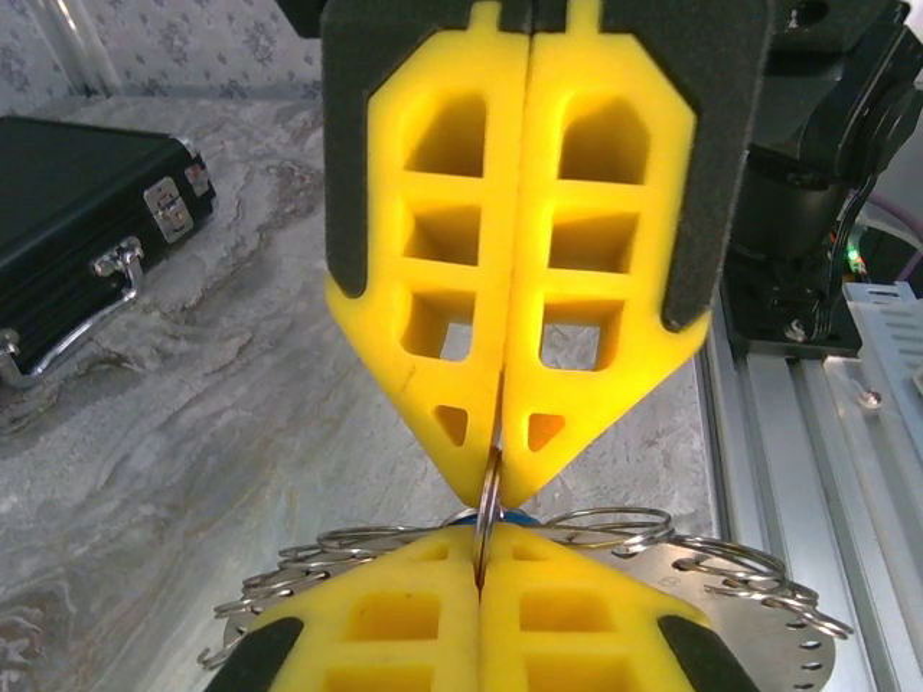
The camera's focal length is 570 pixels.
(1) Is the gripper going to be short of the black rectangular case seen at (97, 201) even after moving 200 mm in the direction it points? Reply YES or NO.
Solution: YES.
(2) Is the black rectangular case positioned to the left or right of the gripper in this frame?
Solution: left
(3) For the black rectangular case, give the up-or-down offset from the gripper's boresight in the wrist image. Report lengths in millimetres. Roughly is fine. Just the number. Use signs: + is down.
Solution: -2
